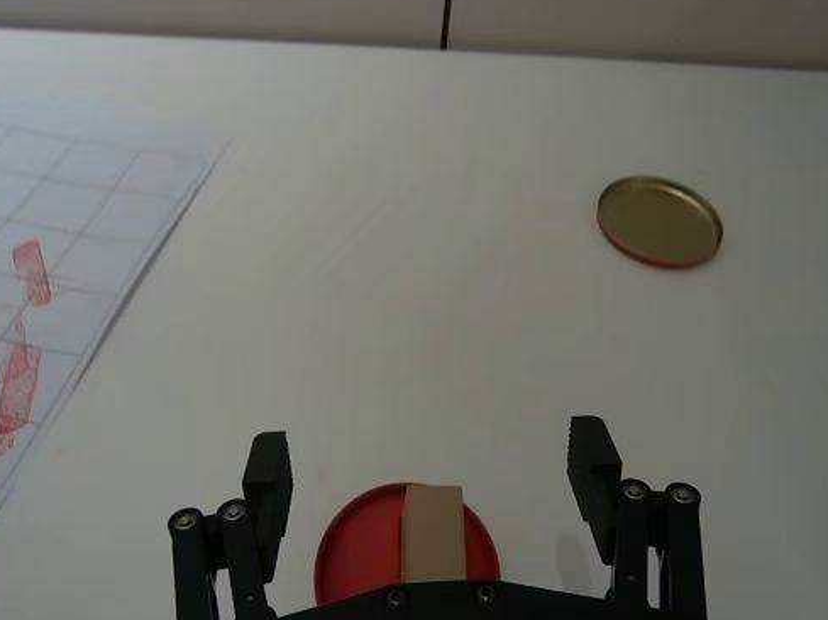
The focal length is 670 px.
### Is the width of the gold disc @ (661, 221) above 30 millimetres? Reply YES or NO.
YES

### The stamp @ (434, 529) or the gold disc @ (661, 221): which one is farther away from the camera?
The gold disc lies farther out.

